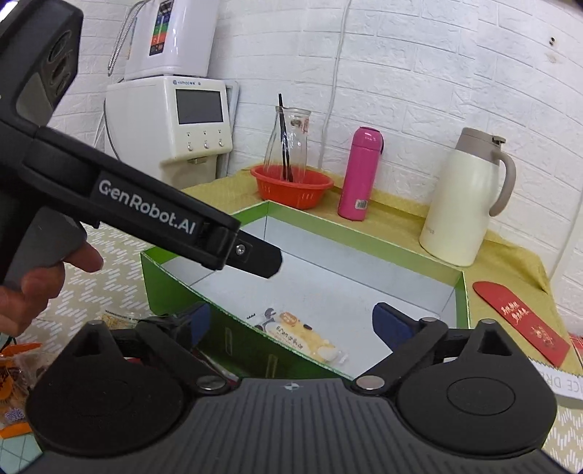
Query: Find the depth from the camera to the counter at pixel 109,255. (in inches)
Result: around 12.3 inches
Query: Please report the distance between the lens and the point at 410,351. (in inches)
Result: around 2.8 inches
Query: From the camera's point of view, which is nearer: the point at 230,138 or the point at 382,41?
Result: the point at 382,41
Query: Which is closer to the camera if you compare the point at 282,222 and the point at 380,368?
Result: the point at 380,368
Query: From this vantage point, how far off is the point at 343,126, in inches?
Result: around 24.3 inches
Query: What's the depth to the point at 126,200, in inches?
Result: around 2.8 inches
